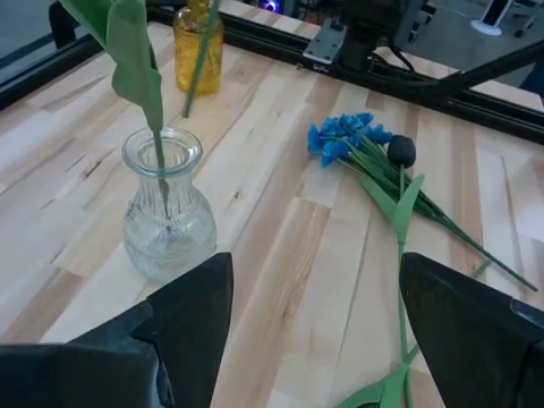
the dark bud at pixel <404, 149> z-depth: 447 mm
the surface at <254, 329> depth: 311 mm
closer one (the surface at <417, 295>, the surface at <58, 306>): the surface at <417, 295>
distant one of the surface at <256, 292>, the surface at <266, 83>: the surface at <266, 83>
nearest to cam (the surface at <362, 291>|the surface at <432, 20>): the surface at <362, 291>
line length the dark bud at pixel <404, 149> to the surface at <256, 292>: 257 mm
